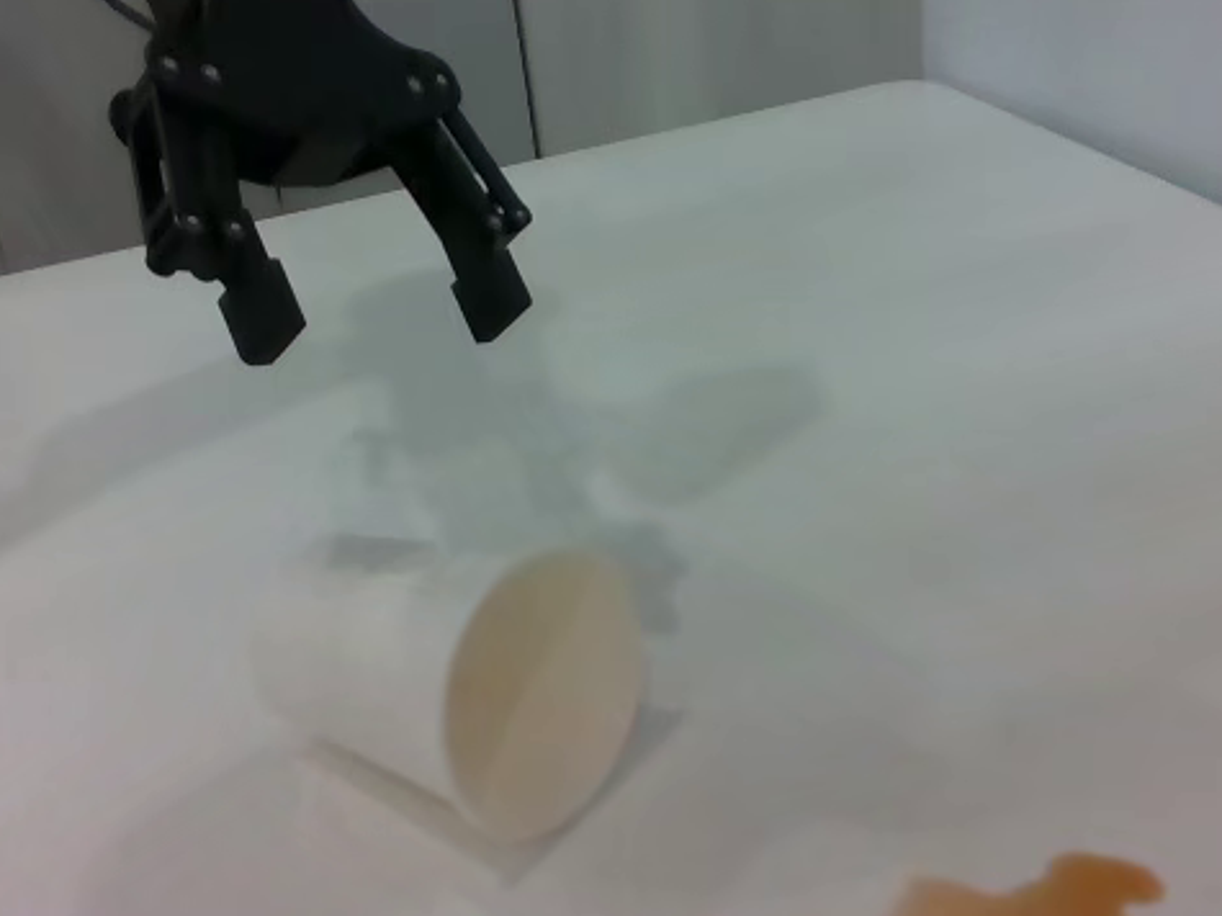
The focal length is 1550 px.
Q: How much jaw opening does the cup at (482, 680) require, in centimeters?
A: Around 5.5cm across.
